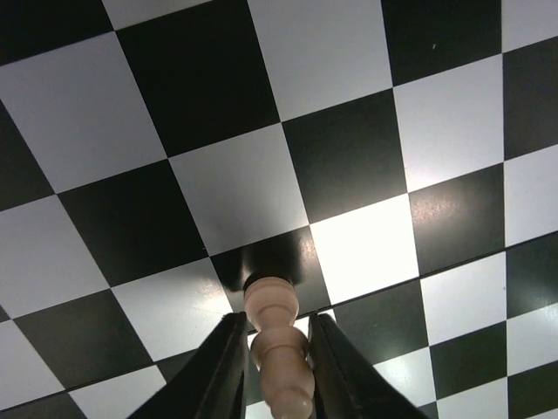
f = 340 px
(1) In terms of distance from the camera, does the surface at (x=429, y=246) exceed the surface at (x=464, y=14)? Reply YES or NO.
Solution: YES.
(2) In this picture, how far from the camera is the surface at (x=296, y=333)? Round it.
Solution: 3 in.
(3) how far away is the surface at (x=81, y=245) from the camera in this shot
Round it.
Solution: 4 in.
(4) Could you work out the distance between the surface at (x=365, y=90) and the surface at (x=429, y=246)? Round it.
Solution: 2 in.
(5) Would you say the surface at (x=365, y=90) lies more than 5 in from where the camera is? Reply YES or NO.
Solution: NO.
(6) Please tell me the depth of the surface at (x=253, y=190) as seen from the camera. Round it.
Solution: 4 in.
